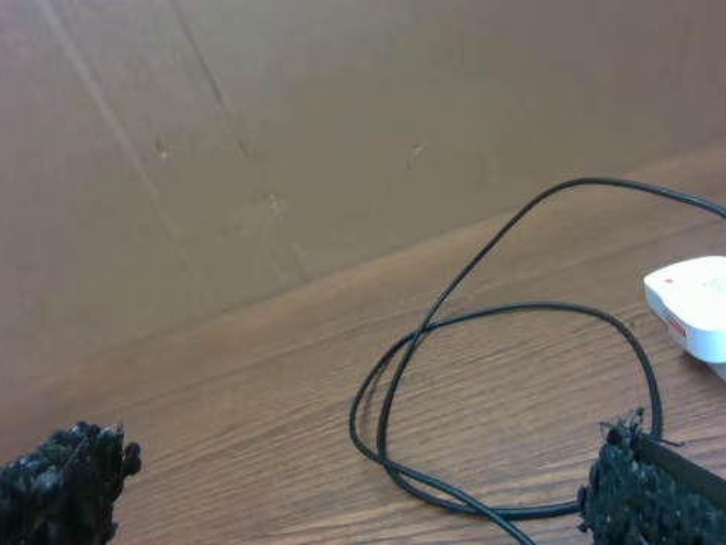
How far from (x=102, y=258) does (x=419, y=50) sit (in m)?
0.49

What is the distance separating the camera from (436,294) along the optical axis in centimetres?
50.4

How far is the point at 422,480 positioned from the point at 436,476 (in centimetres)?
1.5

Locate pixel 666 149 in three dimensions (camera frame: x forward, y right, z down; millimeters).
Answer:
(567, 354, -144)

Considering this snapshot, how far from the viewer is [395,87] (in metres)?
0.55

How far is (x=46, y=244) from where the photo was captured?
663 millimetres

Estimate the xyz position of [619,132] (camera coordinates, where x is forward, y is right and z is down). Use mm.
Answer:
(562, 296, -162)

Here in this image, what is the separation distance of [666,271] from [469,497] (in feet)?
0.71

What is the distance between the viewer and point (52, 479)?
0.240 ft

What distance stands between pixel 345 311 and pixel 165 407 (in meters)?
0.22

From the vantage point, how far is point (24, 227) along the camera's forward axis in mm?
653

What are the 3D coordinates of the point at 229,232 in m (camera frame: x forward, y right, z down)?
(0.642, -0.174, -0.053)

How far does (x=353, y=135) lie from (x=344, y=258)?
15.9 cm

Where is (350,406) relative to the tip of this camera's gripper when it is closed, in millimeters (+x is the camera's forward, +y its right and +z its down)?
(310, -10, 76)

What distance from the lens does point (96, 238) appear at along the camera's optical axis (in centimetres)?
65.5

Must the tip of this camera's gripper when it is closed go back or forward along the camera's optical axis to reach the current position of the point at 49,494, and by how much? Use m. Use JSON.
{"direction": "back", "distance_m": 0.022}

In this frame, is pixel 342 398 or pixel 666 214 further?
pixel 666 214

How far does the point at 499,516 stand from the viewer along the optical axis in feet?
0.85

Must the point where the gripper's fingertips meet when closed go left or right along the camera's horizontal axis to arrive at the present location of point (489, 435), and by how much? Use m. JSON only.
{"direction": "right", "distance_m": 0.083}

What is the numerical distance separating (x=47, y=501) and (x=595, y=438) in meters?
0.29

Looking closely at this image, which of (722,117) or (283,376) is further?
(722,117)

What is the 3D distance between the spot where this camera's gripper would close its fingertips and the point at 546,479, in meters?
0.23

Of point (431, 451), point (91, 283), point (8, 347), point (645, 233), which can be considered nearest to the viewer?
point (431, 451)

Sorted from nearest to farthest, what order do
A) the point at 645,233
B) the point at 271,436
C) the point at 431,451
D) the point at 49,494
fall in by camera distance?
the point at 49,494, the point at 431,451, the point at 271,436, the point at 645,233

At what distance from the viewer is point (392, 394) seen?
39.4 centimetres

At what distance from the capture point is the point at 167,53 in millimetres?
551
